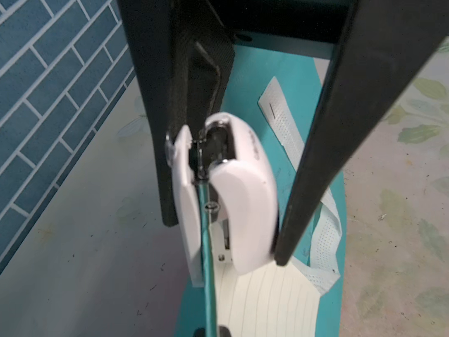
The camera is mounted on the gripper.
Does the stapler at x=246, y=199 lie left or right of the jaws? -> Right
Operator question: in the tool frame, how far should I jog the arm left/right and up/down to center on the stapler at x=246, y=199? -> 11 mm right, 41 mm up
